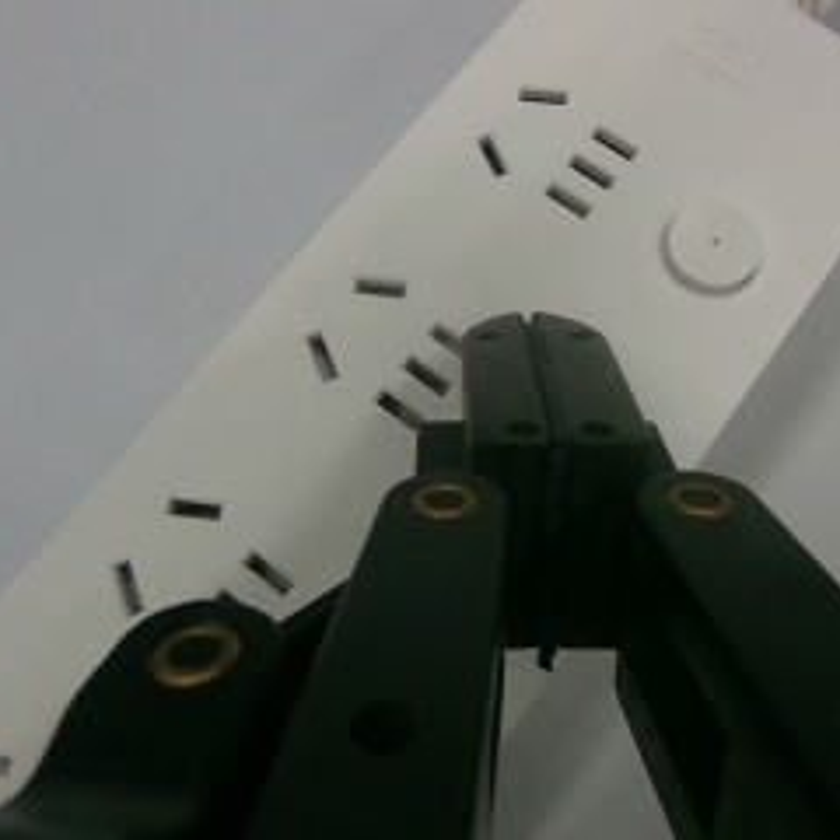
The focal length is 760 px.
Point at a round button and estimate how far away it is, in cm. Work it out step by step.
Position in the image: (712, 246)
Edges: (666, 246), (761, 246)
Span in the image = 761 - 666 = 95 px
Physical span: about 1.4 cm
Distance from the camera = focal length * physical span / span in the image = 760 * 1.4 / 95 = 11.2 cm
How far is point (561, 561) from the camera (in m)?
0.083
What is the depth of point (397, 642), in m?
0.058
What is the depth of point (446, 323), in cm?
11.3
